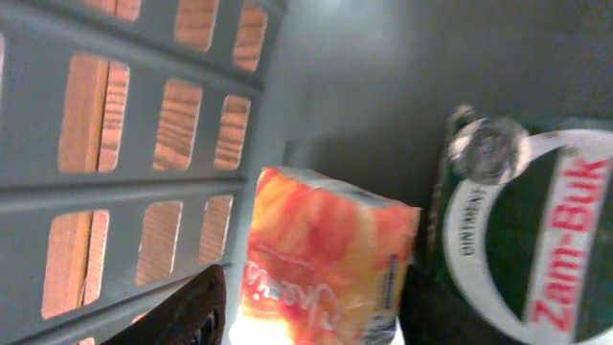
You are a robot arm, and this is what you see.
From fingertips to the green packet at (520, 231), what's the distance?
Answer: 6.1 cm
From fingertips to the orange tissue pack at (332, 234), what's the distance?
Answer: 2.5 cm
